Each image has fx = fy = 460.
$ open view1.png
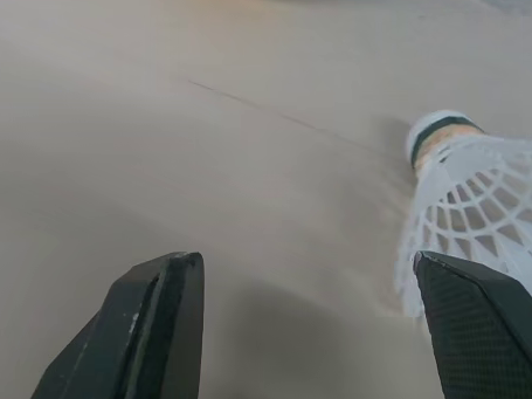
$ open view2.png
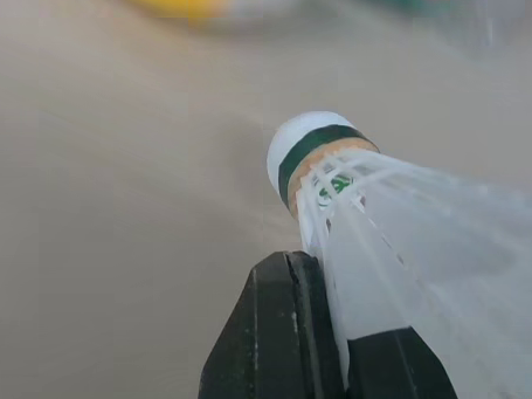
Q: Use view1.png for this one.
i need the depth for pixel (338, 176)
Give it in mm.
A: 145 millimeters.
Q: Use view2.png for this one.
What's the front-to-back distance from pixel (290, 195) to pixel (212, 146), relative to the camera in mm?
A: 21 millimeters.
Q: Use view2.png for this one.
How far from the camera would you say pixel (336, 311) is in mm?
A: 68 millimeters.
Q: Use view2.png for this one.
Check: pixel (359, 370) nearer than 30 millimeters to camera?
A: No.
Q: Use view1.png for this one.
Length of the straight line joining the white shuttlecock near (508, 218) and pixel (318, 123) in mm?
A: 69 millimeters.
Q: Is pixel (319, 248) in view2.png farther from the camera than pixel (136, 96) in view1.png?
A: No.
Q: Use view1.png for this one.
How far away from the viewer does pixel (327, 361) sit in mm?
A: 97 millimeters.
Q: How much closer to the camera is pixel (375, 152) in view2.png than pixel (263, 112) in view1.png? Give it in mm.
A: 43 millimeters.
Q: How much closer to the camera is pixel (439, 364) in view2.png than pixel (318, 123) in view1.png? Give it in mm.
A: 99 millimeters.
